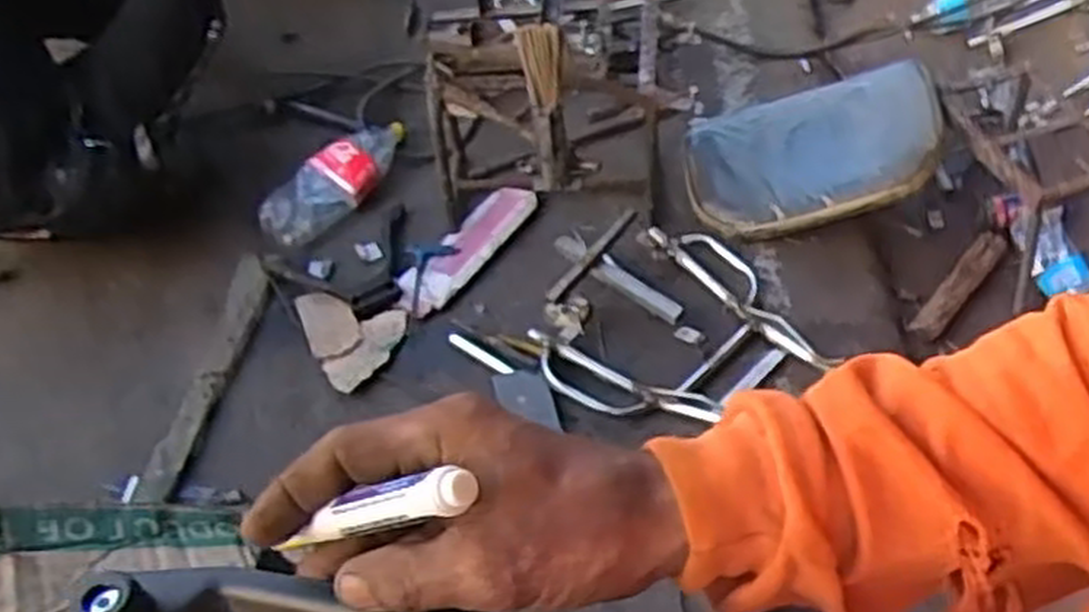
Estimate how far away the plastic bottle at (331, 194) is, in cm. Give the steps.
Edge pixels: (269, 242), (399, 122)
Physical span ~ 32.8 cm
Span in pixels = sqrt((399 - 269)**2 + (242 - 122)**2) = 177 px
Focal length ~ 980 px
Distance = focal length * physical span / span in pixels = 980 * 32.8 / 177 = 181.6 cm
